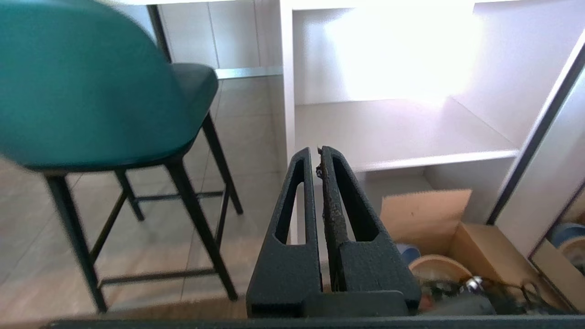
Is the spot at (204, 146) nearer the camera than the spot at (267, 187) is? (yes/no)

No

Work out how far the spot at (252, 37) is from the camera's viewpoint. No need to be exact. Tell me briefly.

Maybe 213 cm.

Hey, which is nearer the camera, the spot at (37, 235) or the spot at (38, 163)? Tell me briefly.

The spot at (38, 163) is nearer the lens.

